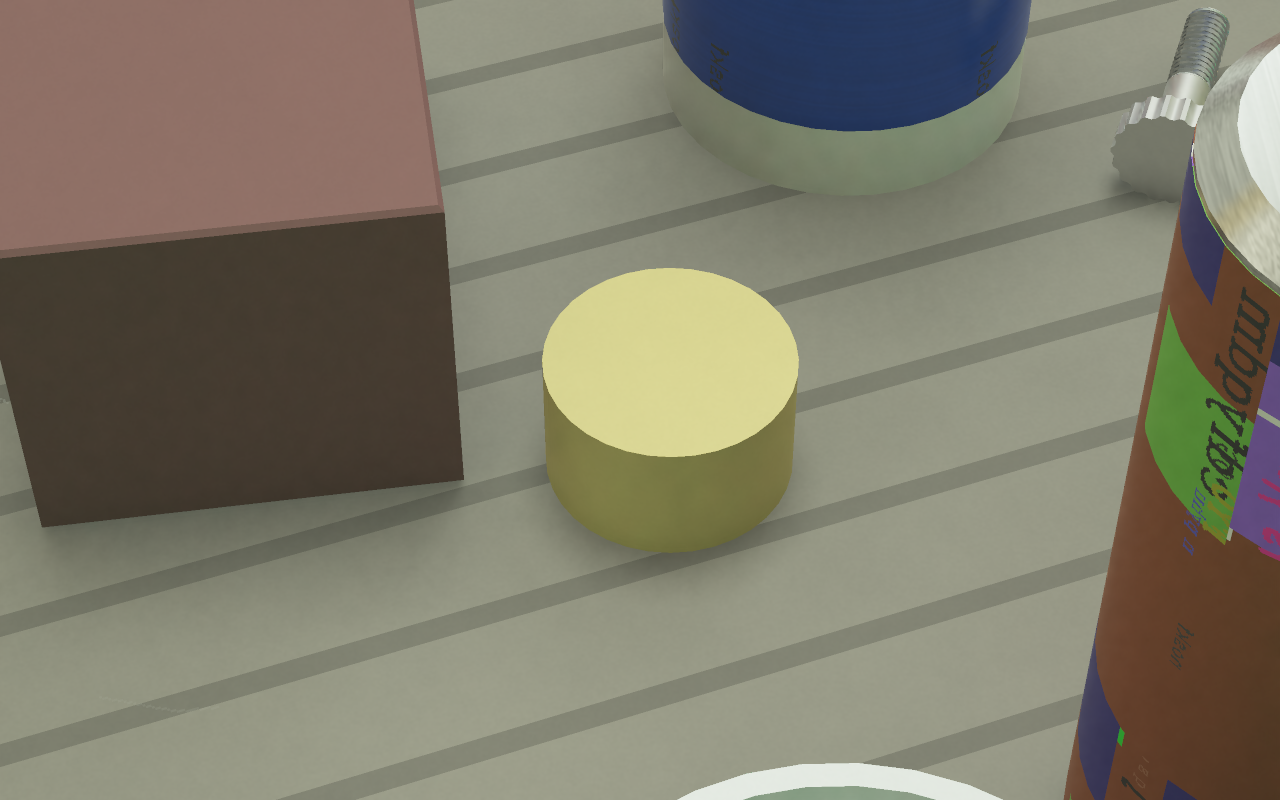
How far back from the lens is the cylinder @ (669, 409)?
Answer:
16.6 inches
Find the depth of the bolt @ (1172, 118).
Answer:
18.5 inches
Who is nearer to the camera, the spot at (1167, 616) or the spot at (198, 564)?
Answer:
the spot at (1167, 616)
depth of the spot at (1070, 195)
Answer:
19.1 inches
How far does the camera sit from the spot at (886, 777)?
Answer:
12.1 inches
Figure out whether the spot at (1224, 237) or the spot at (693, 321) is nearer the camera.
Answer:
the spot at (1224, 237)
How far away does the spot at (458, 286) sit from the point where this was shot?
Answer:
18.5 inches
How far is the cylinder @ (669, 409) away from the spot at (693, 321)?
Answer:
0.7 inches
